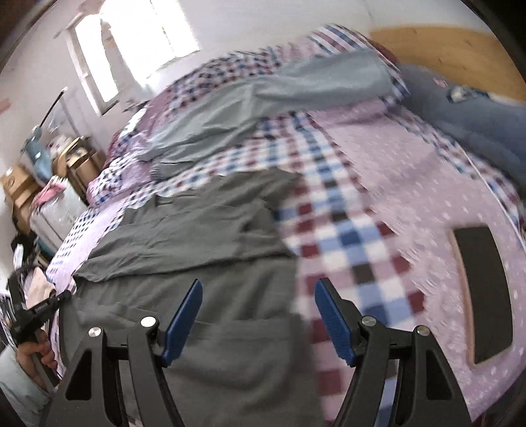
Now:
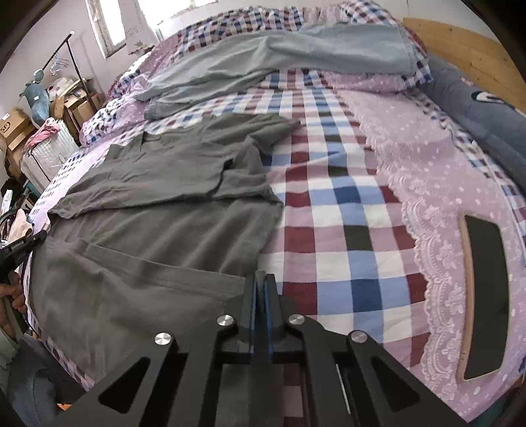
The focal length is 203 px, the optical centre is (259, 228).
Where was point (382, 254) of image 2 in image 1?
[385, 282]
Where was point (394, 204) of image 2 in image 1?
[389, 237]
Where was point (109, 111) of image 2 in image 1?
[114, 171]
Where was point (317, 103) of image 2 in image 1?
[309, 148]
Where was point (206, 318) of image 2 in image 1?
[254, 357]
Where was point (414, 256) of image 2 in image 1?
[411, 277]
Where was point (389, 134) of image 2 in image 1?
[379, 167]
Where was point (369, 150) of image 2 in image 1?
[363, 191]
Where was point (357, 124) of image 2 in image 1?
[349, 163]
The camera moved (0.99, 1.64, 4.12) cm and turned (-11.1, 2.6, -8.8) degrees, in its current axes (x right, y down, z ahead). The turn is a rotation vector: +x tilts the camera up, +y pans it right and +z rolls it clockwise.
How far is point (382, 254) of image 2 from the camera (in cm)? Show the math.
In image 1: (385, 282)
Lens distortion: too large to triangulate
Depth ≈ 14.1 cm
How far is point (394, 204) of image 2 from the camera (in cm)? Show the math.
In image 1: (389, 237)
Lens distortion: too large to triangulate
Depth ≈ 16.4 cm
